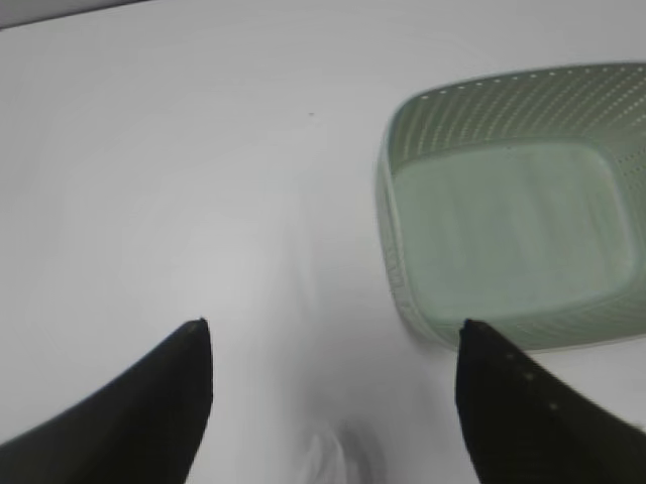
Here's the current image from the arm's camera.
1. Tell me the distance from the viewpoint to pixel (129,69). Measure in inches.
It's about 14.6 inches away.
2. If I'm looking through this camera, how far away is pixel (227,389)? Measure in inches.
Depth: 13.2 inches.
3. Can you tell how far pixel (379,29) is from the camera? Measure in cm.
Somewhere near 40.7 centimetres.
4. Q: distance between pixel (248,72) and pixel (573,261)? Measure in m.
They're about 0.283 metres apart.
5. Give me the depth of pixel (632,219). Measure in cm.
Looks like 37.1 centimetres.
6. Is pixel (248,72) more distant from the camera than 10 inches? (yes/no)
Yes
